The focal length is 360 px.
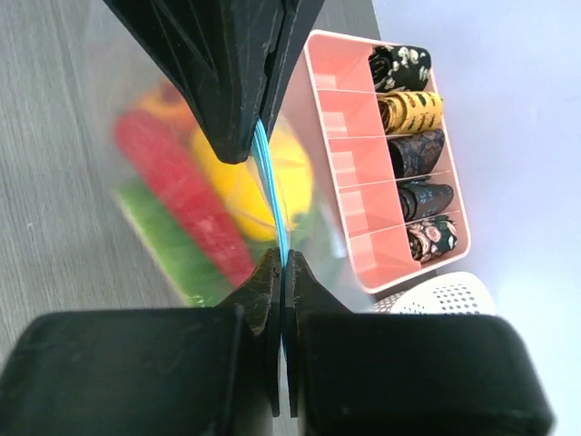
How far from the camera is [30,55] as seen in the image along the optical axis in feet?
1.04

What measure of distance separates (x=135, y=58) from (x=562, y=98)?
0.49 meters

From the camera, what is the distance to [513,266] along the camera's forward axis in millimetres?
498

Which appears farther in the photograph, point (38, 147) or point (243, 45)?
point (38, 147)

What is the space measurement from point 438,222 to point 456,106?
0.18 m

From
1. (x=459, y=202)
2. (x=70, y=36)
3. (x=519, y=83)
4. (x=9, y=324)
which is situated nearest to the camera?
(x=9, y=324)

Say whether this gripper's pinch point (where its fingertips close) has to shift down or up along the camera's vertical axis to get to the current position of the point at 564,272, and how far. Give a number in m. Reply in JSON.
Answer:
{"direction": "down", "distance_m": 0.051}

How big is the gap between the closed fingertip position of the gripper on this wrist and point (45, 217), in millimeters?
265

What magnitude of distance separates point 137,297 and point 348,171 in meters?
0.32

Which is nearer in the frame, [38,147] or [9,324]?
[9,324]

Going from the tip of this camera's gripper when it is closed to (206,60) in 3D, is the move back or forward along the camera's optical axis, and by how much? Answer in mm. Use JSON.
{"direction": "back", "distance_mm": 46}

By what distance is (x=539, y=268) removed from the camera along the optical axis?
47.0 centimetres

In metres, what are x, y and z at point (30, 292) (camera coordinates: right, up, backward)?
(-0.219, -0.062, -0.294)

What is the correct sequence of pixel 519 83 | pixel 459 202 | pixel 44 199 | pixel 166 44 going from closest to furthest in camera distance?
pixel 166 44 < pixel 44 199 < pixel 519 83 < pixel 459 202

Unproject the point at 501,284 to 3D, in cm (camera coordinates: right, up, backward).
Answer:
(30.7, -9.8, -51.6)

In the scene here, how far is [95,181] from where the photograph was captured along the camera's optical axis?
0.33m

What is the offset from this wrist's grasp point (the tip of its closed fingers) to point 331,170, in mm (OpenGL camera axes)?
(46, 69, -237)

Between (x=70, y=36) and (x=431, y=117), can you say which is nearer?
(x=70, y=36)

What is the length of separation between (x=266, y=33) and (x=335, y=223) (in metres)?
0.32

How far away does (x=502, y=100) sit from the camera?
1.542 ft

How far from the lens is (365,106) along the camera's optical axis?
0.48 meters

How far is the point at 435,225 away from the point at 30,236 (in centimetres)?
45.2

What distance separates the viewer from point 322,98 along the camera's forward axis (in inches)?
18.79

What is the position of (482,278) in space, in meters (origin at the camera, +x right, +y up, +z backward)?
(0.291, -0.093, -0.538)

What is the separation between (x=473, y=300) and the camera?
528mm

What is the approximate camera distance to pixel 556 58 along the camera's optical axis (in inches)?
16.36

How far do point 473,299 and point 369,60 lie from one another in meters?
0.38
